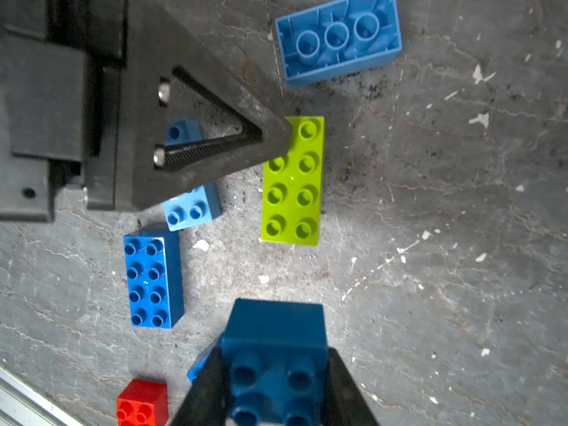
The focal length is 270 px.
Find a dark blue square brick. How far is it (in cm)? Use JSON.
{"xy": [273, 336], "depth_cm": 8.5}
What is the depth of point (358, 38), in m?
0.147
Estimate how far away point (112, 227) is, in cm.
21.1
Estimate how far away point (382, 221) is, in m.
0.181
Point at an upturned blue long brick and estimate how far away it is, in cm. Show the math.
Position in the image: (339, 36)
Edges: (280, 53), (399, 20)
Apparent span = sqrt((399 - 280)**2 + (53 - 20)**2) = 123 px
Actual span ~ 6.6 cm
Distance from the camera = focal length * actual span / apparent span = 270 * 6.6 / 123 = 14.5 cm
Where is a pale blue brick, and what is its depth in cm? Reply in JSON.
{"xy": [193, 209], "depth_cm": 17.7}
